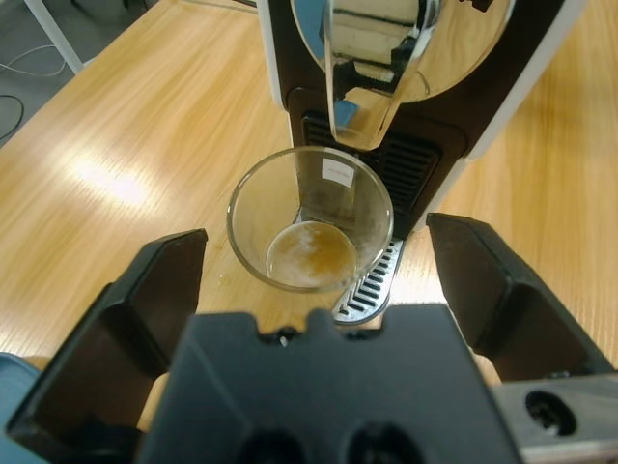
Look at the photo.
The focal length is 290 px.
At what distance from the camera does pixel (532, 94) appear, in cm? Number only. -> 31.1
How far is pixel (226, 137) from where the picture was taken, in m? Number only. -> 0.285
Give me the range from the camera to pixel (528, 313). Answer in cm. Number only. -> 7.2
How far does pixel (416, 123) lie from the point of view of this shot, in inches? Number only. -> 5.0
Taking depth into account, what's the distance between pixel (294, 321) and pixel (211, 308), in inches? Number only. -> 2.5
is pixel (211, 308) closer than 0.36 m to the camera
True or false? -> True.
